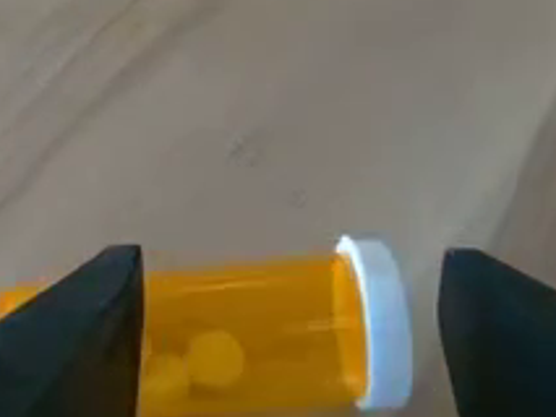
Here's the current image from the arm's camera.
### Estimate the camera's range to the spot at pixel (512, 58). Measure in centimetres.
approximately 17.8 cm

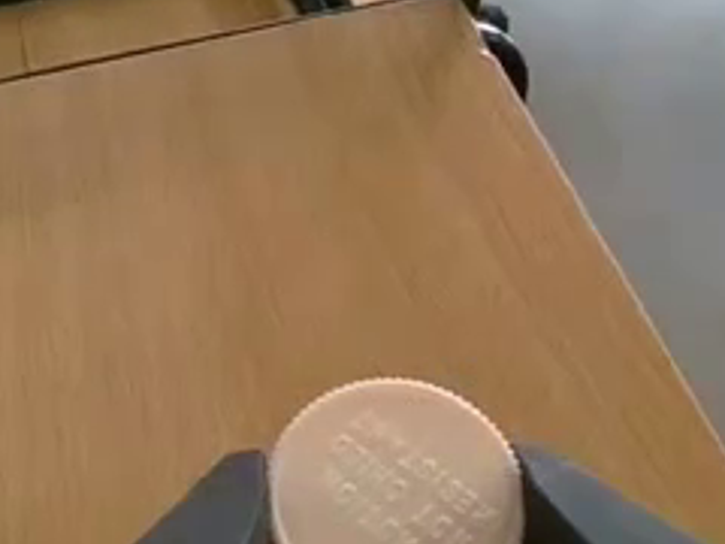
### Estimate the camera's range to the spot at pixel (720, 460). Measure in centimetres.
approximately 16.7 cm

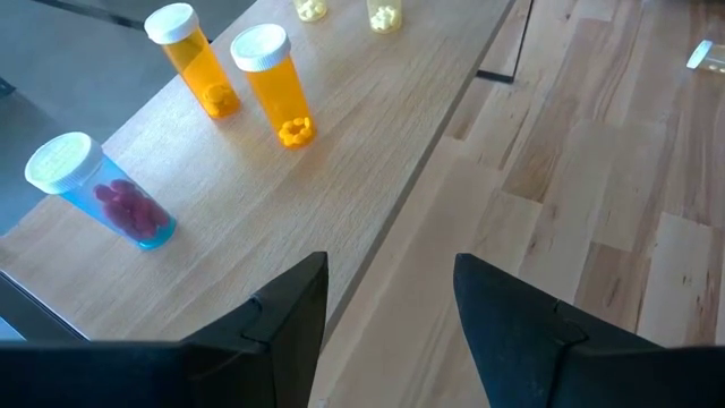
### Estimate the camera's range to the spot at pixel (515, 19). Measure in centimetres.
approximately 47.1 cm

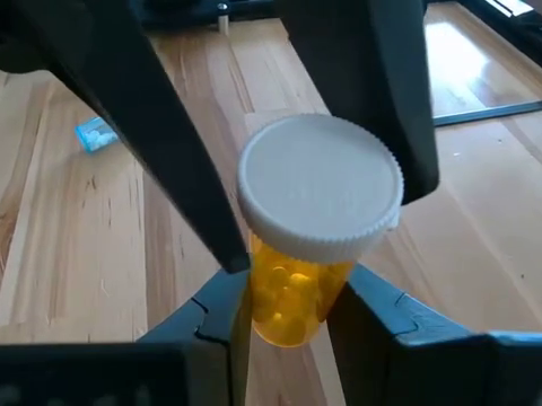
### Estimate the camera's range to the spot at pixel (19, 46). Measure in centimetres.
approximately 8.7 cm

